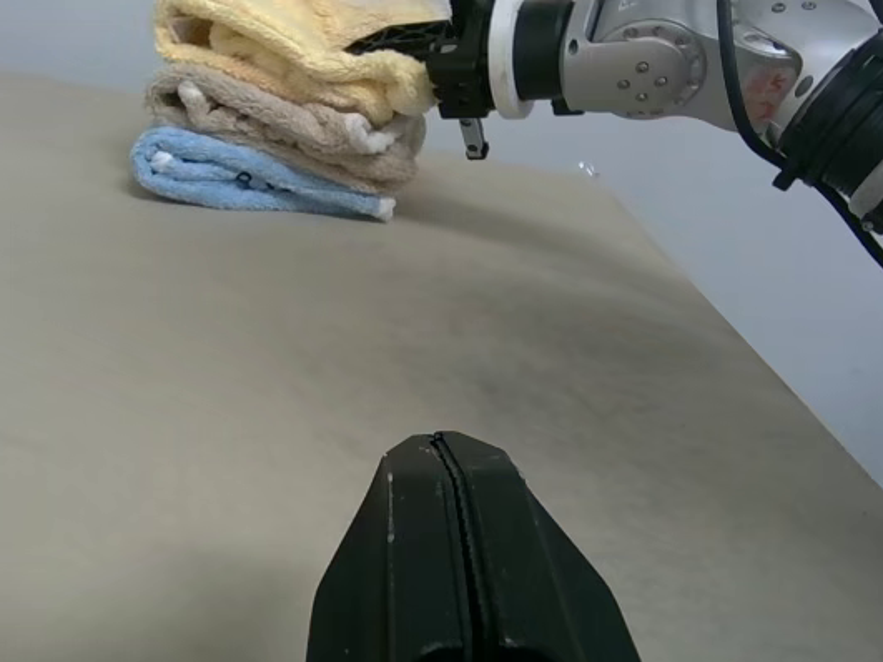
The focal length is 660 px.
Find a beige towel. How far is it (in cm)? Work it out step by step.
Pixel: (320, 140)
Edge pixels: (147, 96), (414, 159)
Apparent size = √((414 - 147)² + (159 - 96)²) = 274 px
Actual size ≈ 16.1 cm
Depth = focal length × actual size / apparent size = 660 × 16.1 / 274 = 38.8 cm
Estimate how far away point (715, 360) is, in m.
0.328
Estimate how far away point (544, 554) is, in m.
0.068
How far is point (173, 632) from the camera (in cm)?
14.8
